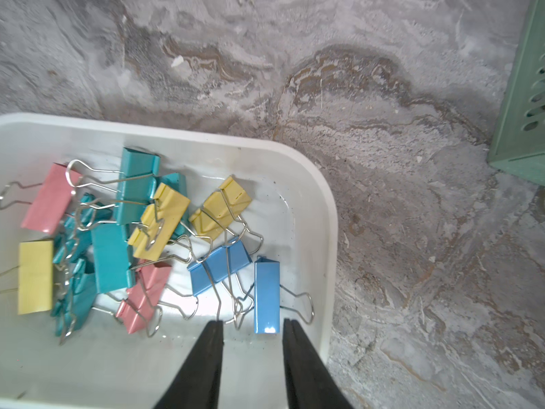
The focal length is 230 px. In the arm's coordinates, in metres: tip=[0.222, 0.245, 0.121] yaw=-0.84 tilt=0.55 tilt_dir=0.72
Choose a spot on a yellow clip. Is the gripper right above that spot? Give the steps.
Yellow clip: at (171, 202)
Spot straight below the gripper: (255, 280)
Gap right in the image ≈ -0.063 m
Gap up in the image ≈ 0.057 m
Image right, in the arm's axes = (cos(yaw), sin(yaw)) = (cos(-0.84), sin(-0.84)) = (0.667, -0.745)
Image up, in the arm's axes = (-sin(yaw), cos(yaw)) = (0.745, 0.667)
Move = gap right × image right + gap up × image up = -0.063 × (0.667, -0.745) + 0.057 × (0.745, 0.667) = (0.000, 0.085) m
New position = tip + move = (0.222, 0.245) + (0.000, 0.085) = (0.222, 0.330) m
Distance to move = √(0.000² + 0.085²) = 0.085 m
Lined up (within 0.02 m)? 0.085 ≥ 0.02, so no
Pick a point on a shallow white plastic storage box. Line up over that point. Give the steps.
Shallow white plastic storage box: at (8, 365)
Spot straight below the gripper: (255, 280)
Gap right in the image ≈ -0.169 m
Gap up in the image ≈ -0.049 m
Image right, in the arm's axes = (cos(yaw), sin(yaw)) = (cos(-0.84), sin(-0.84)) = (0.667, -0.745)
Image up, in the arm's axes = (-sin(yaw), cos(yaw)) = (0.745, 0.667)
Move = gap right × image right + gap up × image up = -0.169 × (0.667, -0.745) + (-0.049) × (0.745, 0.667) = (-0.149, 0.093) m
New position = tip + move = (0.222, 0.245) + (-0.149, 0.093) = (0.073, 0.338) m
Distance to move = √((-0.149)² + 0.093²) = 0.176 m
Lined up to begin with (within 0.02 m)? 0.176 ≥ 0.02, so no
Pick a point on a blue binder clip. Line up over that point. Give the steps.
Blue binder clip: at (112, 252)
Spot straight below the gripper: (255, 280)
Gap right in the image ≈ -0.113 m
Gap up in the image ≈ 0.021 m
Image right, in the arm's axes = (cos(yaw), sin(yaw)) = (cos(-0.84), sin(-0.84)) = (0.667, -0.745)
Image up, in the arm's axes = (-sin(yaw), cos(yaw)) = (0.745, 0.667)
Move = gap right × image right + gap up × image up = -0.113 × (0.667, -0.745) + 0.021 × (0.745, 0.667) = (-0.060, 0.098) m
New position = tip + move = (0.222, 0.245) + (-0.060, 0.098) = (0.162, 0.343) m
Distance to move = √((-0.060)² + 0.098²) = 0.115 m
Lined up to begin with (within 0.02 m)? 0.115 ≥ 0.02, so no
